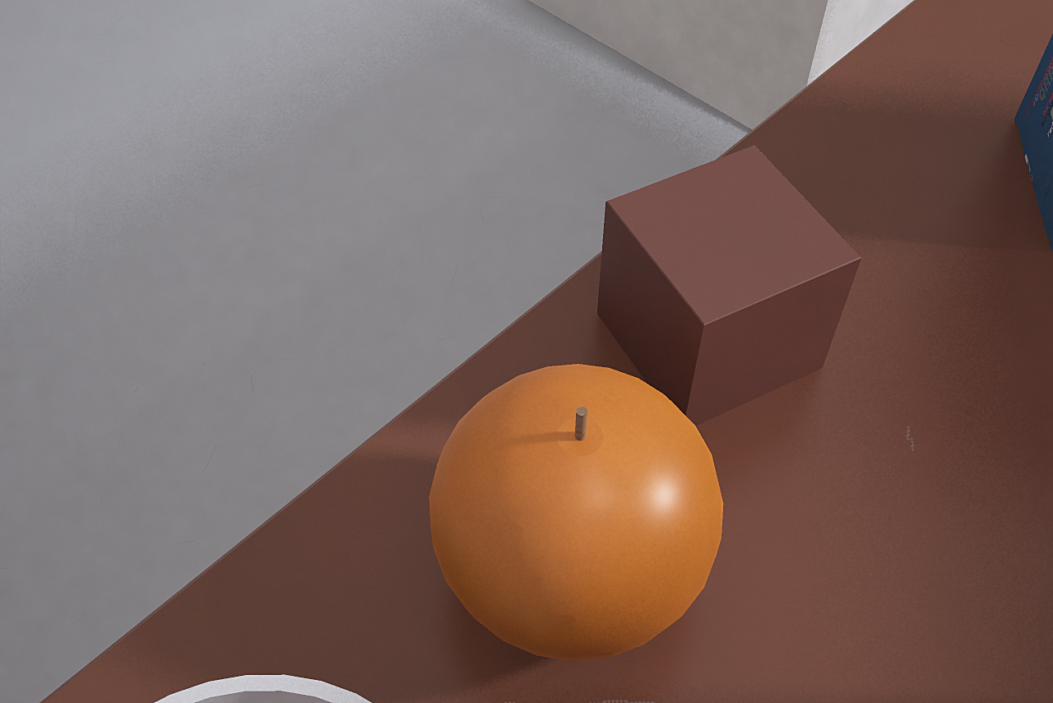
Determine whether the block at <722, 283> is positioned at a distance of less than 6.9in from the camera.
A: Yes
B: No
B: No
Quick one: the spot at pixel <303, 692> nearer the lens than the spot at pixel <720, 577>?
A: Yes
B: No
A: Yes
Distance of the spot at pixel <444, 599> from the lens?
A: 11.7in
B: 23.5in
A: 11.7in
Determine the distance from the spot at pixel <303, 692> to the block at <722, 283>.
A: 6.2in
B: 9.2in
A: 6.2in
